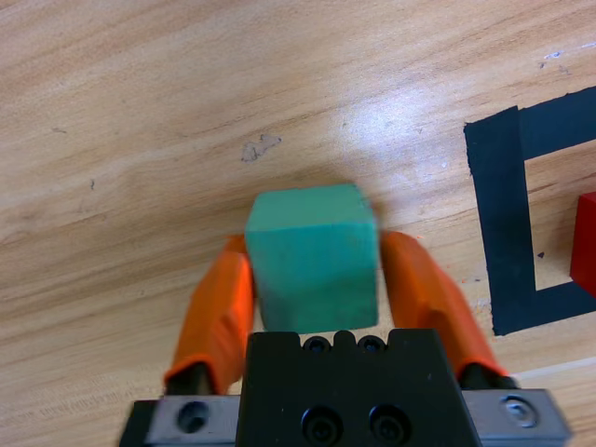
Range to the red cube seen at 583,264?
5.9 in.

